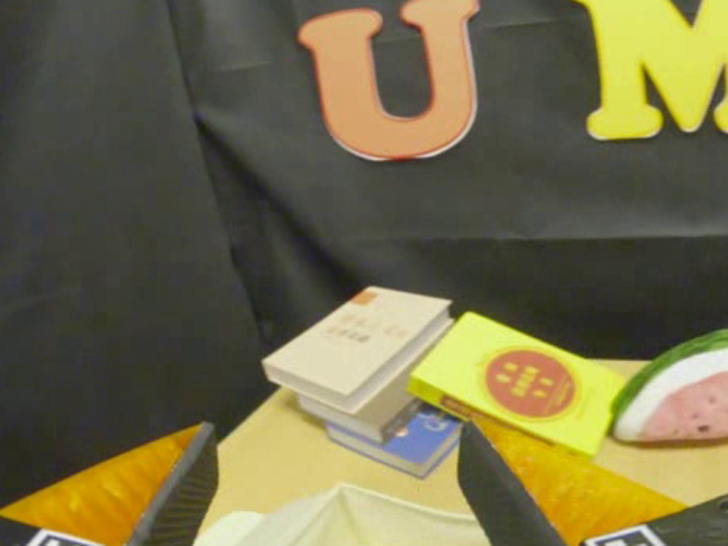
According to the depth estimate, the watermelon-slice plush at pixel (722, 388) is 48.1 centimetres from the camera.
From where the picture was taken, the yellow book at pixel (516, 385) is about 60.9 centimetres away.
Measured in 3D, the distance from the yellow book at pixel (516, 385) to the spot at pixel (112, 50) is 95.3 centimetres.
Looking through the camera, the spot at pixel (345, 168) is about 90.5 centimetres away.
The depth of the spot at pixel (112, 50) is 79.3 centimetres.
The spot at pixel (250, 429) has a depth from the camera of 74.0 centimetres.
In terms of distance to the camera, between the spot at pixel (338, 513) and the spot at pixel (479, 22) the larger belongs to the spot at pixel (479, 22).
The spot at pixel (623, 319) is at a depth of 79.4 centimetres.
